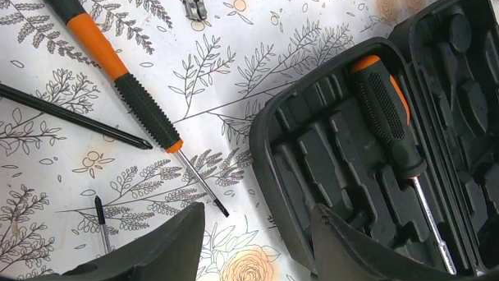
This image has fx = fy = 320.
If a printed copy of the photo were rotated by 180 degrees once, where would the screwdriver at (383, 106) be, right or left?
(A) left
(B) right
(A) left
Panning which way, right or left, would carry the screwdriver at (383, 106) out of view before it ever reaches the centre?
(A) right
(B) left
(B) left
